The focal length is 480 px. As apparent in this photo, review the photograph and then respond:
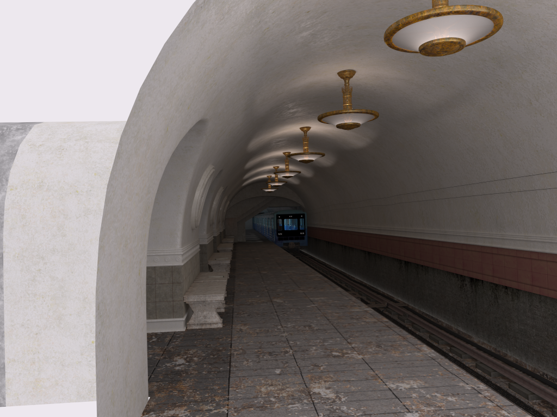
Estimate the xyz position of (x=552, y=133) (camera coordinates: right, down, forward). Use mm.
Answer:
(3738, -1026, 6571)

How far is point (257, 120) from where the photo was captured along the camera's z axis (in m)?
9.53

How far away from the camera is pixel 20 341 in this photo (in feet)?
14.4

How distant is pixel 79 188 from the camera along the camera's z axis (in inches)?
180

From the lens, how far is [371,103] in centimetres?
972

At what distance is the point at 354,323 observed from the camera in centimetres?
728

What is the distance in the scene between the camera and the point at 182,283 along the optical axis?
284 inches

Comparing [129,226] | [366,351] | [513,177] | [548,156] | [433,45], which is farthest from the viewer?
[513,177]

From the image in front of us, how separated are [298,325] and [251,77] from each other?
3.69 meters

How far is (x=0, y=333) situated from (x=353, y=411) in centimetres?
323

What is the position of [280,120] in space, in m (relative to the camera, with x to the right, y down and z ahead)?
(0.06, -2.02, 11.05)

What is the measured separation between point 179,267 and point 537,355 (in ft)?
19.6

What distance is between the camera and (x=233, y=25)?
13.0 feet

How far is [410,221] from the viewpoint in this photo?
13.2m

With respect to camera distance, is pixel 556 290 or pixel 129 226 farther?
pixel 556 290

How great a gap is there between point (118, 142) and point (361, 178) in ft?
39.5

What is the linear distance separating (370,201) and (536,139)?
968cm

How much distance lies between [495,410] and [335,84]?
6.16m

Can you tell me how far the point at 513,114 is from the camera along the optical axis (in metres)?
7.04

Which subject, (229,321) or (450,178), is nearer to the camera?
(229,321)

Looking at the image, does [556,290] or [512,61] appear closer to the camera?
[512,61]

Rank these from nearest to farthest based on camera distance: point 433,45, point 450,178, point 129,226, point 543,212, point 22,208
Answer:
point 129,226 → point 433,45 → point 22,208 → point 543,212 → point 450,178

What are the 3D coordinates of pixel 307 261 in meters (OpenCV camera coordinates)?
(1.68, 3.07, 27.89)
